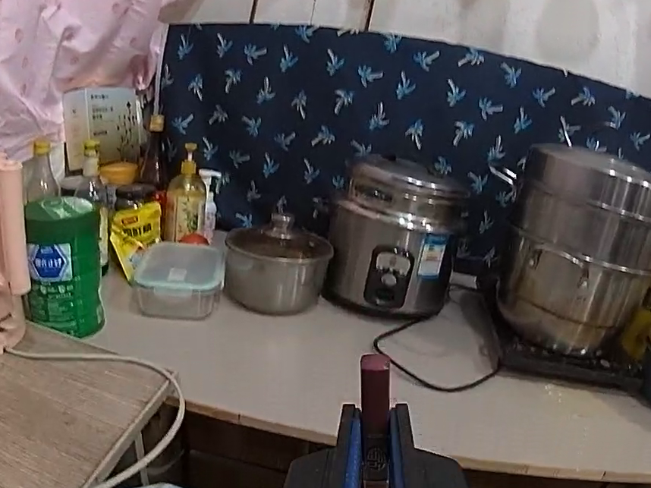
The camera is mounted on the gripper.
If a line-scan sensor read this frame column by column starting from the right edge, which would it capture first, the stacked steel steamer or the green canister?

the stacked steel steamer

If you flipped this picture across its horizontal axis, on which side of the rice cooker would the stacked steel steamer be: left or right?

right

From the camera's view, which of the two is not the leftmost: the green canister or the rice cooker?

the rice cooker

For a time-of-flight sensor at the lens, would the green canister or the rice cooker return its echo earlier? Answer the green canister or the rice cooker.

the green canister

